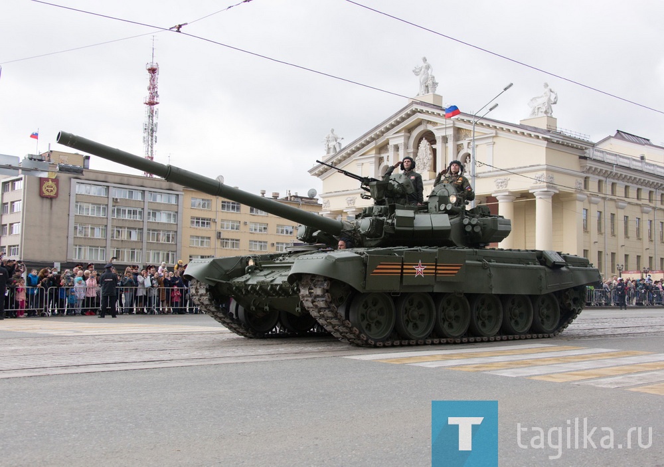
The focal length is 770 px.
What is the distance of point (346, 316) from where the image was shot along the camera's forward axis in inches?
487

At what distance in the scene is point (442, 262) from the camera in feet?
43.2

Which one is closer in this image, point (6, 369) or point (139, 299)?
point (6, 369)

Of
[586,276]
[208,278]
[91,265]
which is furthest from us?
[91,265]

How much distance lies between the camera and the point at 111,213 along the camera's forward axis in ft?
244

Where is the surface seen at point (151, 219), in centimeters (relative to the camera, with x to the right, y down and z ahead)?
(-1804, -140, 7706)

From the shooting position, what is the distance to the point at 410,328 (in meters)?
13.2

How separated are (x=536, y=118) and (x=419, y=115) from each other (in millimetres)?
9577

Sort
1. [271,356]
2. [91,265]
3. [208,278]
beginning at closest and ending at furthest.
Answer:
[271,356]
[208,278]
[91,265]

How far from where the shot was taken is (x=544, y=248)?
172 ft

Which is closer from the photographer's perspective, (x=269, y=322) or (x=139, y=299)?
(x=269, y=322)

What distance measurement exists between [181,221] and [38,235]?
14.6 metres

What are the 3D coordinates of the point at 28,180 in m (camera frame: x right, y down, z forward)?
(-26.98, -4.73, 68.56)

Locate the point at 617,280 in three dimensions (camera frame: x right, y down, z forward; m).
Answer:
(16.19, 2.64, 43.72)

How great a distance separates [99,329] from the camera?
15.9 meters

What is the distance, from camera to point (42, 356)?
10258 mm

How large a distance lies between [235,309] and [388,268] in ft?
11.4

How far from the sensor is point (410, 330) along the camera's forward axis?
42.9ft

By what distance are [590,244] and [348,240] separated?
4680cm

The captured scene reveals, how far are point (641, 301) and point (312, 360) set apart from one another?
37273mm

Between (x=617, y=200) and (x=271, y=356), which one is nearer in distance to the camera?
(x=271, y=356)

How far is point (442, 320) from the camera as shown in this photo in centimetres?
1375

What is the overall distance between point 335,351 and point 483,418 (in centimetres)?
563
